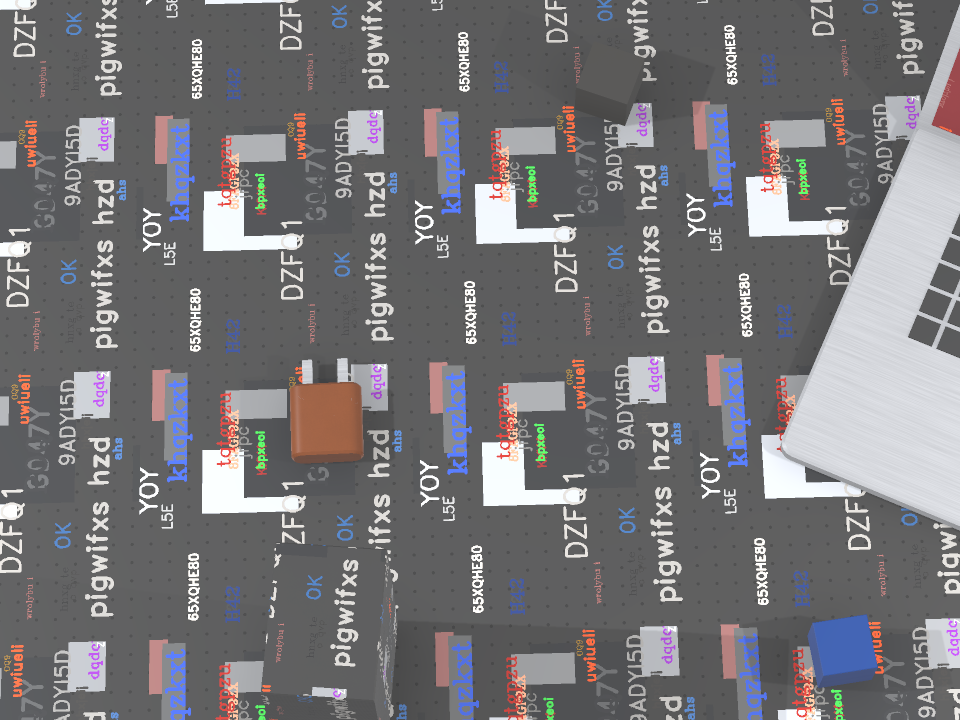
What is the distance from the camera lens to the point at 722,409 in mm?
1838

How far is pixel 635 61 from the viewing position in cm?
187.9

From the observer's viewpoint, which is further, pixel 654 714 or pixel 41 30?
pixel 41 30

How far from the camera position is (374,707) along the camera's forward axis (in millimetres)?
1621

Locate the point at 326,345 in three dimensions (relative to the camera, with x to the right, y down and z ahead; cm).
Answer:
(-9.7, -0.9, 185.4)

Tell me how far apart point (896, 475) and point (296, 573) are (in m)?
0.403

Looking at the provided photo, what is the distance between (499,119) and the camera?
1904 mm

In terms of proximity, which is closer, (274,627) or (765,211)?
(274,627)

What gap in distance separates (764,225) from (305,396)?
31.4 centimetres

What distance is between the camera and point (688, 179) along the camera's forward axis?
6.199ft

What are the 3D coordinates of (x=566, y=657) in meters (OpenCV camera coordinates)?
(0.052, 0.180, 1.787)

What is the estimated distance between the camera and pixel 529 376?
184.6 centimetres

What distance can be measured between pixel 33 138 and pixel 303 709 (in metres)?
0.468

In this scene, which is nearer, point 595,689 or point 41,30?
point 595,689

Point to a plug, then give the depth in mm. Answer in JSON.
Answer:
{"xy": [326, 418], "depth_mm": 1817}

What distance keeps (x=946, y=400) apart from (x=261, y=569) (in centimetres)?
43.6

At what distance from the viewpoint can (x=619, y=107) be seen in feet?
6.161

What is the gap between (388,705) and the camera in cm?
175.1
